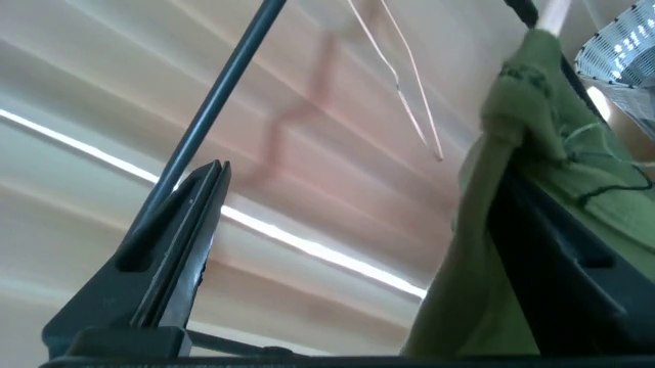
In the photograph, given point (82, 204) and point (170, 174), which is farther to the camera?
point (82, 204)

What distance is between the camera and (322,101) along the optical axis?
65.3cm

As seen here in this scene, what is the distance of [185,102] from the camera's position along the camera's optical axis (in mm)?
547

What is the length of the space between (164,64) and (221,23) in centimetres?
11.6

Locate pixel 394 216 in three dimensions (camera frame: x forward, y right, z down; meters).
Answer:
(0.797, 0.169, 0.083)

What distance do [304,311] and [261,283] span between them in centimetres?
13.8

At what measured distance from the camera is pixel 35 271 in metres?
0.493

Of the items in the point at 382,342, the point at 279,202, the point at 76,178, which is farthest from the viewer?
the point at 382,342

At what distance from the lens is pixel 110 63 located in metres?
0.485

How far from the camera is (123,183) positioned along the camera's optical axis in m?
0.517

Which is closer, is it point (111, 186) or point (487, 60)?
point (111, 186)

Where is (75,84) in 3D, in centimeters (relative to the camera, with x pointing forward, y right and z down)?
(47.6, -35.3, -13.8)

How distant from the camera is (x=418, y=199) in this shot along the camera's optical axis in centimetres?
81.8

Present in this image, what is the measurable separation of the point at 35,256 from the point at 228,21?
1.520ft

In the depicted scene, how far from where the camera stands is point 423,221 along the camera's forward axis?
844 mm

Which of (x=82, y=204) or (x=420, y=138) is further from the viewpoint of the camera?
(x=420, y=138)

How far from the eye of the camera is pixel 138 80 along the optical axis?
0.508 m

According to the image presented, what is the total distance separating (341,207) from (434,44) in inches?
16.07

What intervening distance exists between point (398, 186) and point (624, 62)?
1.965 ft

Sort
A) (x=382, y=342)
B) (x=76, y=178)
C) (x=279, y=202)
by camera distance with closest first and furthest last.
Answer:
(x=76, y=178)
(x=279, y=202)
(x=382, y=342)

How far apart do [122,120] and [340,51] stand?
388mm

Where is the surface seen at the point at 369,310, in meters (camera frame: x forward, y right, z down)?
(0.891, 0.124, 0.345)

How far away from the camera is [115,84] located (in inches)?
19.65
